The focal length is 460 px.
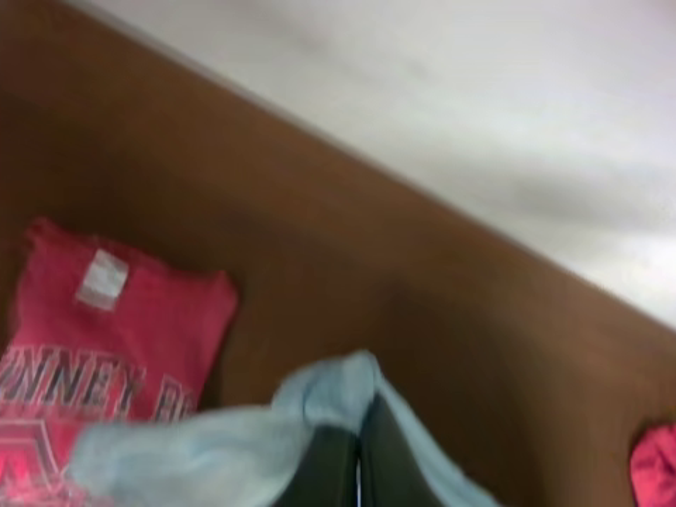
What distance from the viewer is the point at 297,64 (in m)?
0.56

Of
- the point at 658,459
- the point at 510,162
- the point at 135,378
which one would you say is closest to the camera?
the point at 135,378

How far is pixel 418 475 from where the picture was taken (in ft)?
0.20

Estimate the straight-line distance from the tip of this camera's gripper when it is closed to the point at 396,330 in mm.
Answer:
489

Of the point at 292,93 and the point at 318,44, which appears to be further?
the point at 292,93

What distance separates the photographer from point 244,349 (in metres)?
0.50

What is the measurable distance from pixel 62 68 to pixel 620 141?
64.7 cm

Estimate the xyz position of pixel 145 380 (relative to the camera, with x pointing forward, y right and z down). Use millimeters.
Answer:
(410, -169, 112)

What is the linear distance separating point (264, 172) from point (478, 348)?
14.44 inches

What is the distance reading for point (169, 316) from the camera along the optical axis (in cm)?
44.7

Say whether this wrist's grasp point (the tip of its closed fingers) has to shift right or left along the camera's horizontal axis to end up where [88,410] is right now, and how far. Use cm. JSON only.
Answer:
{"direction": "left", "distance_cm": 20.5}

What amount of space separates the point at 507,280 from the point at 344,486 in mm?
664

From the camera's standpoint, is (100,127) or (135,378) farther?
(100,127)

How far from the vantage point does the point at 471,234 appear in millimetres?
679

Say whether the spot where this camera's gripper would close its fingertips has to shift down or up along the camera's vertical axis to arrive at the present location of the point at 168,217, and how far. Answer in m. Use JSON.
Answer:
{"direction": "up", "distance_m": 0.074}

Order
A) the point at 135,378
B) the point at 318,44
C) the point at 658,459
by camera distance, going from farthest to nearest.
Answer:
the point at 658,459
the point at 318,44
the point at 135,378

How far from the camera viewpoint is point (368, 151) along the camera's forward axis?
0.65 metres

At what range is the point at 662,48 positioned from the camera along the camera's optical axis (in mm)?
408

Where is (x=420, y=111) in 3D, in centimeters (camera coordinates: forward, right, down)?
(56.1, 10.2, -17.5)

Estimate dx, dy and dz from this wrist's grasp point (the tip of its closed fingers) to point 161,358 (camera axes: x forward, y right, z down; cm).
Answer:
(33.2, -16.6, 6.2)

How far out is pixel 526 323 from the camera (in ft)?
2.15

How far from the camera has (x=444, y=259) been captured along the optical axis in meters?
0.64

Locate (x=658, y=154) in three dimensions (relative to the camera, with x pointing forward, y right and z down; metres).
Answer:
(0.501, 0.368, -0.114)

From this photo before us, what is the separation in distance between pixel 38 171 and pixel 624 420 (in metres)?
0.83

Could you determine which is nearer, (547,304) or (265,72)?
(265,72)

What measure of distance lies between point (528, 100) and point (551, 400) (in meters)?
0.41

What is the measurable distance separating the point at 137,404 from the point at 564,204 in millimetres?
567
